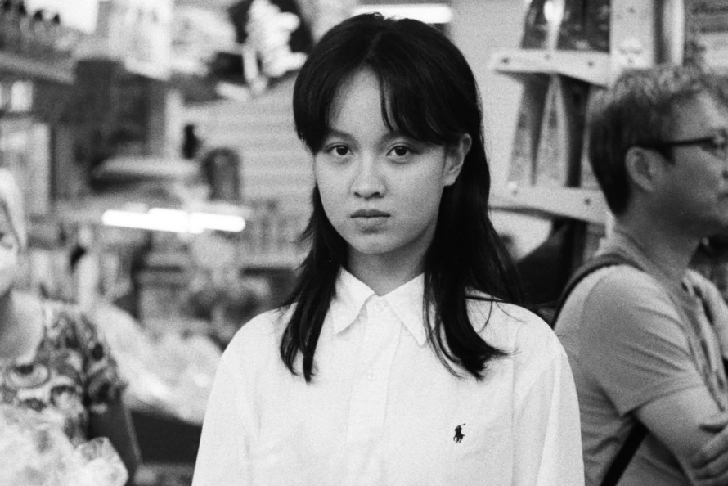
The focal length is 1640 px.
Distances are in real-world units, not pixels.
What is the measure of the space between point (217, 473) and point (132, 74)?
631 centimetres

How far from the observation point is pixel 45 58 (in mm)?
5997

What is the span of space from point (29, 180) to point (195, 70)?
1606 mm

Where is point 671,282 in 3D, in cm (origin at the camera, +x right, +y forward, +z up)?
(58, 310, -8)

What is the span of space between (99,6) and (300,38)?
2216 millimetres

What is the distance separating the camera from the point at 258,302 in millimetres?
9203

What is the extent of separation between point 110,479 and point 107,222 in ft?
22.4

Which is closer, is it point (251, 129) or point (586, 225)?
point (586, 225)

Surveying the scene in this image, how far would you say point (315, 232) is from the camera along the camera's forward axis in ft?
7.64

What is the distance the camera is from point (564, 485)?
6.97ft

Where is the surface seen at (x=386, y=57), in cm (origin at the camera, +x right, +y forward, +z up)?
(3, 214, 24)

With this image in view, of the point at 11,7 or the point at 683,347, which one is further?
the point at 11,7

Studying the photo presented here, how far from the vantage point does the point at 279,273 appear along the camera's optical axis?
1004 cm

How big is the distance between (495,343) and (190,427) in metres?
4.11

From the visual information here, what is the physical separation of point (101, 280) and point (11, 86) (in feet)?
3.71

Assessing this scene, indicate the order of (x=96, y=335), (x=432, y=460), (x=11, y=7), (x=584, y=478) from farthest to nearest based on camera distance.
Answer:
(x=11, y=7) → (x=96, y=335) → (x=584, y=478) → (x=432, y=460)

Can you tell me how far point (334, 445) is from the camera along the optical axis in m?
2.14

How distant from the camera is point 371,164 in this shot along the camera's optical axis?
212cm

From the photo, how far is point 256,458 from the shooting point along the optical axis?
1.89m

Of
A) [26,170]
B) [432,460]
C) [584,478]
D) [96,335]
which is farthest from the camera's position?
[26,170]

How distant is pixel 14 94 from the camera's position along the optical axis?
794 centimetres

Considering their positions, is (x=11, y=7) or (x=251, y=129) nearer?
(x=11, y=7)

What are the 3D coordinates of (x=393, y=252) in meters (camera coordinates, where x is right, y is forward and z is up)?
(0.04, 2.26, -0.01)
